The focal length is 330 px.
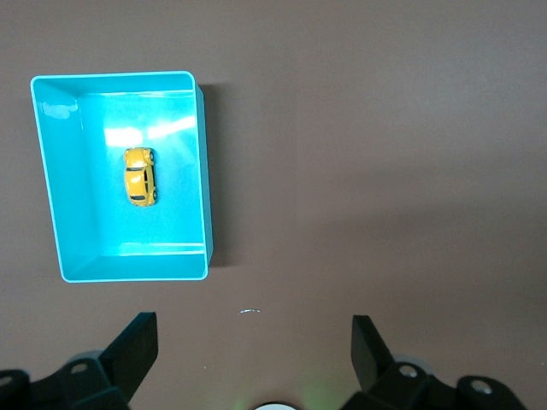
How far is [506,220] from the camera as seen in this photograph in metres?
0.623

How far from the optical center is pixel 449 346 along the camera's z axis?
67.5cm

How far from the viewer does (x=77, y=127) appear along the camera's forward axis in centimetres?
57.4

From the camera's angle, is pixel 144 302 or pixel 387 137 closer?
pixel 387 137

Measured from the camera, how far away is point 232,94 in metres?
0.576

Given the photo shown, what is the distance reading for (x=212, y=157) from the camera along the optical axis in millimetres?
598

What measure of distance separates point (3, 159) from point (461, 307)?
0.912m

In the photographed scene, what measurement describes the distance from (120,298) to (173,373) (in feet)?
0.638

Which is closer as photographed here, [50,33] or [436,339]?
[50,33]

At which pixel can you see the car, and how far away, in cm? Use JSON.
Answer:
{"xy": [140, 177], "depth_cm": 56.6}

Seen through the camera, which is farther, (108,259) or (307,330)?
(307,330)

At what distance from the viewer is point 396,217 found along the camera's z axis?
621mm

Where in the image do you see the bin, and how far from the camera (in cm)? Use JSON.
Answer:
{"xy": [112, 78], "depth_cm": 48.4}

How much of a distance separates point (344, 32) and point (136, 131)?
401 mm

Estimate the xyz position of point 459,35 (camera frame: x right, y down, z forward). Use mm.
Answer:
(312, -295, 559)

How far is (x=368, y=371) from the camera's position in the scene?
0.404 ft

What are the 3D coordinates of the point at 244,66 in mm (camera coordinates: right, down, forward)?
(-55, -245, 567)

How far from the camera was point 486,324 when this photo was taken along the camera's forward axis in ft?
2.183

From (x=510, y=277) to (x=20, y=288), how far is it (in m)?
0.962
